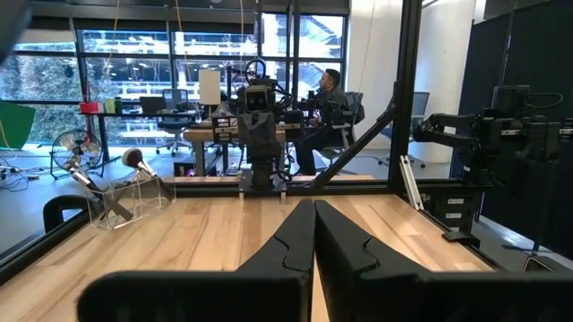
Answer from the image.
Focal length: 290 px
Depth comparison of the spot at pixel (x=389, y=27) and the spot at pixel (x=409, y=30): the farther is the spot at pixel (x=389, y=27).
The spot at pixel (x=291, y=254) is at a depth of 6 centimeters.
distance from the spot at pixel (x=389, y=27) to the spot at pixel (x=409, y=30) is roughly 386 centimeters
